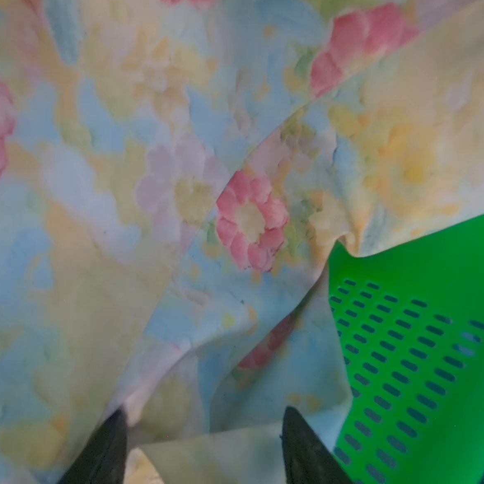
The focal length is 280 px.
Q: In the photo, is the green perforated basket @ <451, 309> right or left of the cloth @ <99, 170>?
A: right
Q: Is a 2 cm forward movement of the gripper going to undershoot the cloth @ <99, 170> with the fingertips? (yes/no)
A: yes
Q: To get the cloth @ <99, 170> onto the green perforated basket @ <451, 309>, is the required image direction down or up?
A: down
